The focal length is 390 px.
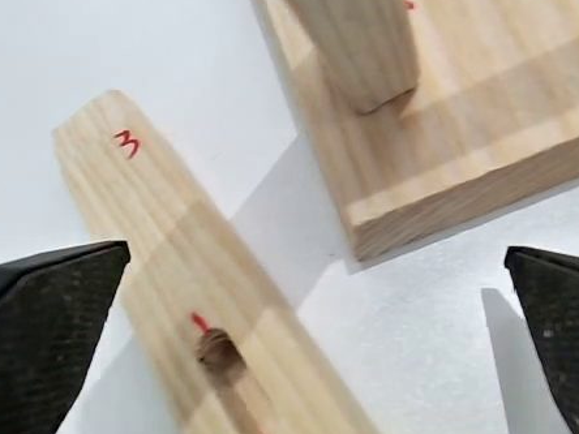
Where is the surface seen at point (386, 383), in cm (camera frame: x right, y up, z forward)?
(2.7, -4.6, 10.4)

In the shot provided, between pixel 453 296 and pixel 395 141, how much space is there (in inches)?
1.85

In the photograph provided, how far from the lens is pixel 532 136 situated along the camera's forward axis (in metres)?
0.096

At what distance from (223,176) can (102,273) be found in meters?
0.077

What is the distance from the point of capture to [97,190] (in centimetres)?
15.1

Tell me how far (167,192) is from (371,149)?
71mm

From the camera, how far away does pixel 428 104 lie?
0.108 m

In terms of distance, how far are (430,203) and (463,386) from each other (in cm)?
4.9

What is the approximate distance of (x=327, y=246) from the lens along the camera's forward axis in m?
0.129

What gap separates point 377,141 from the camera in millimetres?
109

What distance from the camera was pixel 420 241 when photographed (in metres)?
0.118

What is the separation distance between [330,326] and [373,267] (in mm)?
23

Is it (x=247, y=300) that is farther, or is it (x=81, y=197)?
(x=81, y=197)

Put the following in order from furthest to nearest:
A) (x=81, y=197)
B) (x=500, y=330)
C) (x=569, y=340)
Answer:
(x=81, y=197), (x=500, y=330), (x=569, y=340)

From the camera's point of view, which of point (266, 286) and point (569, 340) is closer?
point (569, 340)

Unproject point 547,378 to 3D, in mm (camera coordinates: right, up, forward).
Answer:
(53, -33, 75)

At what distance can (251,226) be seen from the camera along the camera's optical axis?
0.478ft

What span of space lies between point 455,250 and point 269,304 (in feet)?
0.189

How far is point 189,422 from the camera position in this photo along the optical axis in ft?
0.341

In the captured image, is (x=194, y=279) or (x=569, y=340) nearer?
(x=569, y=340)

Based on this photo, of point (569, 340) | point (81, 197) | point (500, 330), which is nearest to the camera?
point (569, 340)

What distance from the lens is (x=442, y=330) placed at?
0.106 m

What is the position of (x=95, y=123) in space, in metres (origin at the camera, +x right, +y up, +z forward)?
(-0.076, 0.037, 0.166)
